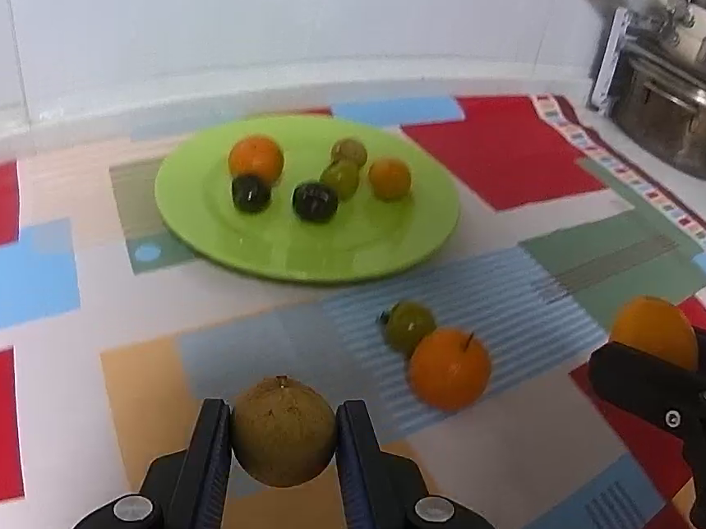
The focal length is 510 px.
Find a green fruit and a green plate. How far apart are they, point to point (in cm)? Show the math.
Green fruit: at (409, 319), depth: about 25.8 cm
Green plate: at (372, 238), depth: about 33.4 cm
Gap in the image plane: about 5.0 cm
Depth gap = 33.4 - 25.8 = 7.6 cm
Distance = sqrt(gap in the image plane^2 + depth gap^2) = sqrt(5.0^2 + 7.6^2) = 9.1 cm
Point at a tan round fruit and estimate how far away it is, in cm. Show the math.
Position in the image: (281, 416)
Edge pixels: (283, 375), (283, 486)
Size in pixels = 486 - 375 = 111 px
Real size: about 2.6 cm
Depth = focal length * real size / size in pixels = 510 * 2.6 / 111 = 11.9 cm
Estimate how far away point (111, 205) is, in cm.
36.1
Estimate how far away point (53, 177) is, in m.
0.377
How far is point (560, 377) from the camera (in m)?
0.257
